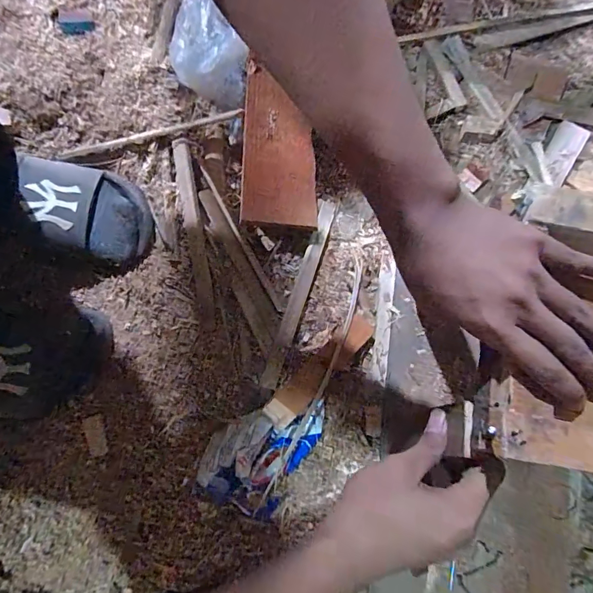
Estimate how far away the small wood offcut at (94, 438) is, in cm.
44.8
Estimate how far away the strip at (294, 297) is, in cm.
47.6
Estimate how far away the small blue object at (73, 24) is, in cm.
54.1
